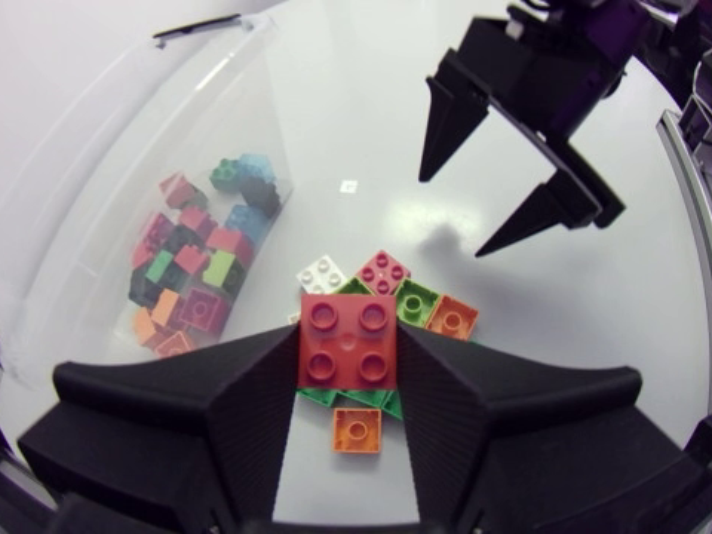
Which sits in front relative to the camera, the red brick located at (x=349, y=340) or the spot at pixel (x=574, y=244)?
the red brick located at (x=349, y=340)
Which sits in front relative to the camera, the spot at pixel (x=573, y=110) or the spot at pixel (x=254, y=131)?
the spot at pixel (x=573, y=110)
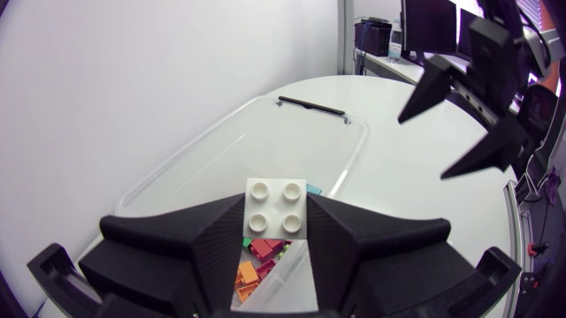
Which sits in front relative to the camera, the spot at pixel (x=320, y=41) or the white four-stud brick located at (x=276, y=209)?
the white four-stud brick located at (x=276, y=209)
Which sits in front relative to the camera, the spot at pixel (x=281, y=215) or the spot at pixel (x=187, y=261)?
the spot at pixel (x=187, y=261)
